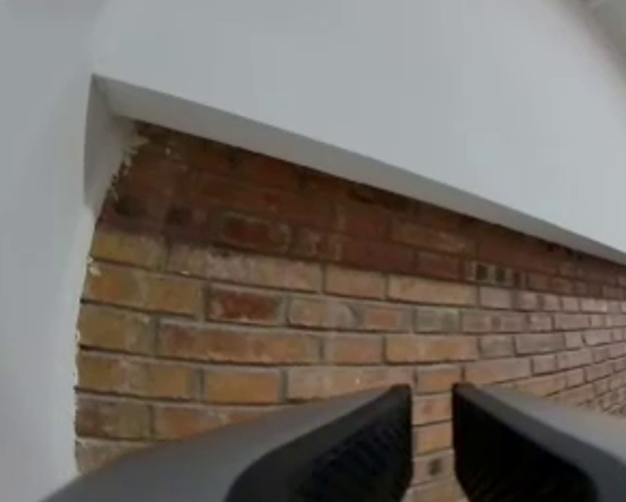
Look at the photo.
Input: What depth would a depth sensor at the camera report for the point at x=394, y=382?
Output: 22.1 in.
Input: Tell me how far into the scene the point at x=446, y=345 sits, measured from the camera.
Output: 24.1 in.
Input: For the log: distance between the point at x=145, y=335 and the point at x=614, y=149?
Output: 59.6 in.
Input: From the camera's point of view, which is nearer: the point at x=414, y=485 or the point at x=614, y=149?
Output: The point at x=414, y=485.
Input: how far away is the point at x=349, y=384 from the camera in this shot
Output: 21.2 in.
